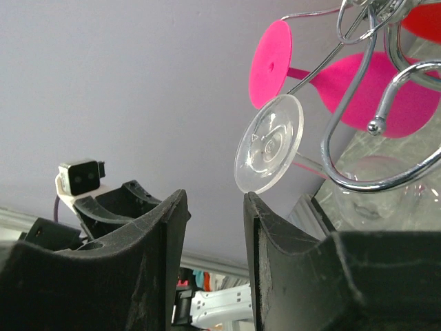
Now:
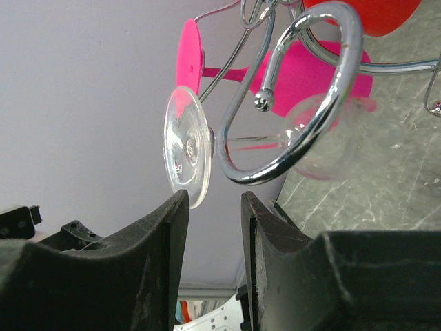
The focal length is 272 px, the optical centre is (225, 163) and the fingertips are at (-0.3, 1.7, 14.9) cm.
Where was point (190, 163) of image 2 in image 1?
[263, 159]
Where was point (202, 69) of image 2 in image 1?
[287, 70]
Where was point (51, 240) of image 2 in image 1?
[112, 194]
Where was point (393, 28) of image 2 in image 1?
out of view
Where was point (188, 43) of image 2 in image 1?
[272, 41]
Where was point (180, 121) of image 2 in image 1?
[268, 122]
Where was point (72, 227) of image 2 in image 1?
[131, 186]
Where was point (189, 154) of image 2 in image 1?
[265, 152]
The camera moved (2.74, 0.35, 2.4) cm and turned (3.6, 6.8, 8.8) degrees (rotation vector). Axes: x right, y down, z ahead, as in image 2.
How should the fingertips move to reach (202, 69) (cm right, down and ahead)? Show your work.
In image 1: (287, 70)
Lens distortion: small
With the camera's turn undone = (287, 70) rotated by (-3.6, -6.8, -8.8) degrees = (240, 84)
Disparity in x = 240 - 202 = 38 px
Pixels from centre = 240 - 225 = 15 px
Depth = (focal length * move right - pixels from centre * move ahead) / disparity = (272 * 2.74 - 15 * 2.4) / 38 = (745.28 - 36) / 38 = 709.28 / 38 = 18.7 cm
Right of the camera = (x - centre x) * depth / focal length = (202 - 225) * 18.7 / 272 = -1.6 cm
Down from the camera = (y - centre y) * depth / focal length = (69 - 163) * 18.7 / 272 = -6.5 cm
From the fingertips = (right, down, depth) - fingertips = (-1.6, -6.5, 18.7) - (-0.3, 1.7, 14.9) = (-1.3, -8.2, 3.8) cm
Would the fingertips close on that exact spot? no
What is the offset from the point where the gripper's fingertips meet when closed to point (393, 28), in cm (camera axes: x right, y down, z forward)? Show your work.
In image 1: out of view, so can't triangulate
Depth by eye ~ 23.5 cm
Right of the camera ~ 14.8 cm
Down from the camera ~ -11.8 cm
From the fingertips = (right, down, depth) - fingertips = (14.8, -11.8, 23.5) - (-0.3, 1.7, 14.9) = (15.1, -13.5, 8.6) cm
Would the fingertips close on that exact spot? no
